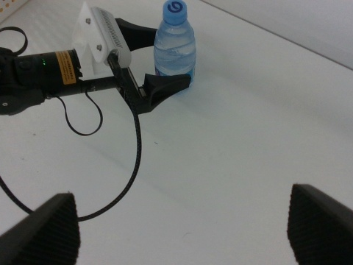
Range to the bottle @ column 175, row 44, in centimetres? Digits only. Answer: 47.1
